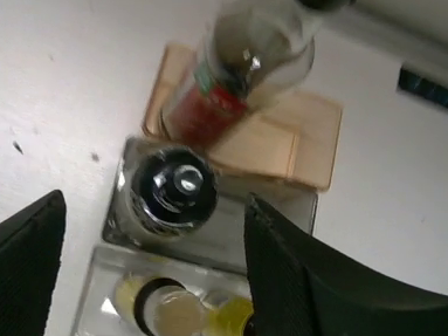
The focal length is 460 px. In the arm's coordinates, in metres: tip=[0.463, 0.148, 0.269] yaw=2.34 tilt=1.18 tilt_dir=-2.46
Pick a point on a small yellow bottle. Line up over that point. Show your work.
Small yellow bottle: at (231, 326)
Going straight down, the gripper lands at: (99, 251)
Gap right in the image ≈ 0.086 m
Gap up in the image ≈ -0.053 m
Image right, in the arm's axes = (cos(yaw), sin(yaw)) = (cos(2.34), sin(2.34)) = (-0.696, 0.718)
Image up, in the arm's axes = (-sin(yaw), cos(yaw)) = (-0.718, -0.696)
Move = gap right × image right + gap up × image up = 0.086 × (-0.696, 0.718) + (-0.053) × (-0.718, -0.696) = (-0.022, 0.099) m
Goal = tip + move = (0.463, 0.148) + (-0.022, 0.099) = (0.441, 0.247) m
Length of the move = √((-0.022)² + 0.099²) = 0.101 m
Lined up already (within 0.02 m)? 0.101 ≥ 0.02, so no
